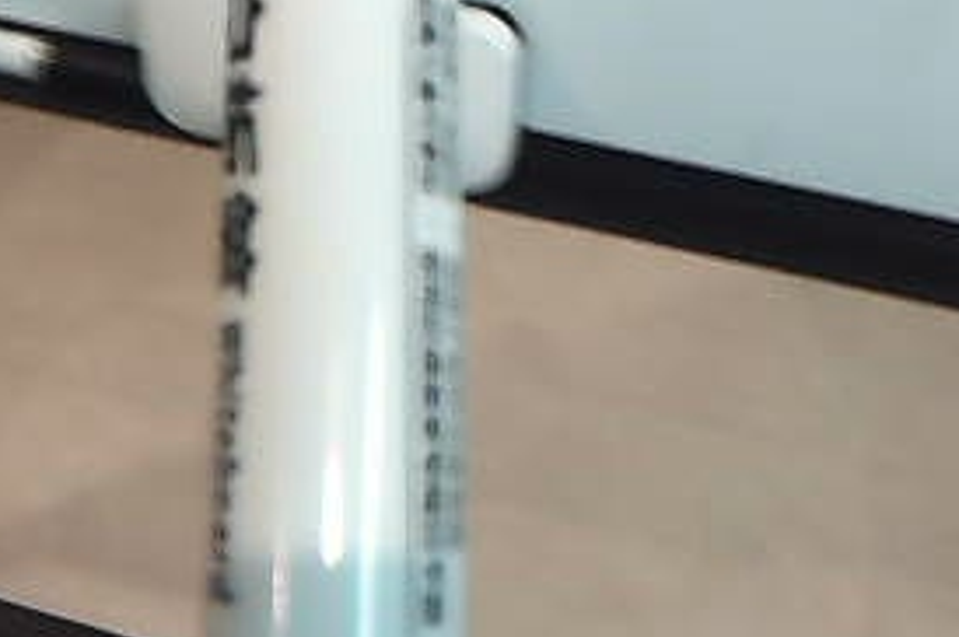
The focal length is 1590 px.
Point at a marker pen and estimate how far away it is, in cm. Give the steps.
Pixel: (344, 138)
Edges: (229, 108), (456, 103)
Size in pixels = √((456 − 229)² + (108 − 103)²) = 227 px
True size ≈ 1.4 cm
Depth = focal length × true size / size in pixels = 1590 × 1.4 / 227 = 9.8 cm
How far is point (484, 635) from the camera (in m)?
1.19
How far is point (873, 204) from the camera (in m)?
0.49
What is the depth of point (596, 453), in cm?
134.9
